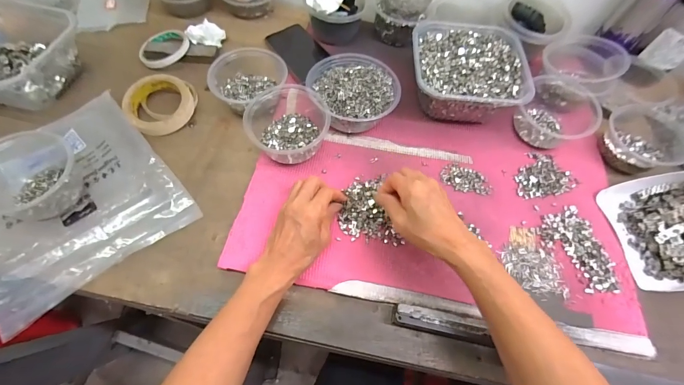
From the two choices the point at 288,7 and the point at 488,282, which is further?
the point at 288,7

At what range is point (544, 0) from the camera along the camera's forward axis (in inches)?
22.12

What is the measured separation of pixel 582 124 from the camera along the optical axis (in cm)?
50.3

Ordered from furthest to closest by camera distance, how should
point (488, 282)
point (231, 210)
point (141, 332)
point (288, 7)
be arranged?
point (141, 332) → point (288, 7) → point (231, 210) → point (488, 282)

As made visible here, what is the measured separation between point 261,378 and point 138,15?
3.106 ft

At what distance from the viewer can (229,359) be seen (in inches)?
12.62

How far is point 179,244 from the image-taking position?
0.414 meters

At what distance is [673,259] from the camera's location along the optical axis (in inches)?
16.73

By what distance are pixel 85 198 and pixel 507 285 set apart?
52.2 centimetres

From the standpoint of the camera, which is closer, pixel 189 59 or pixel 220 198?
pixel 220 198

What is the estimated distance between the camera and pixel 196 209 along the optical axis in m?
0.441

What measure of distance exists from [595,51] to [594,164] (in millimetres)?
215

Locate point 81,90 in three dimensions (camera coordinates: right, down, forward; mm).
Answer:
(-426, -166, 532)

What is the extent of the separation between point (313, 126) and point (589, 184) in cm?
42.1

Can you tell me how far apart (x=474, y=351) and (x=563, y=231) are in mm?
209

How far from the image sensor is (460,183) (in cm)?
47.4

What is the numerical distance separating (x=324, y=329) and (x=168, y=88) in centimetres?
44.4

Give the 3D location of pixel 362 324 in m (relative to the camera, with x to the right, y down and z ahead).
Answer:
(0.025, 0.158, 0.388)

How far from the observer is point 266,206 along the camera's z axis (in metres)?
0.440

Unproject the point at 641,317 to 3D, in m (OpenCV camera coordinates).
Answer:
(0.364, 0.152, 0.396)

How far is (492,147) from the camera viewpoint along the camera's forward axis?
1.680 ft

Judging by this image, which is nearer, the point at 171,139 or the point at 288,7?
the point at 171,139

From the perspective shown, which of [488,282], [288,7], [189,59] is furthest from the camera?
[288,7]
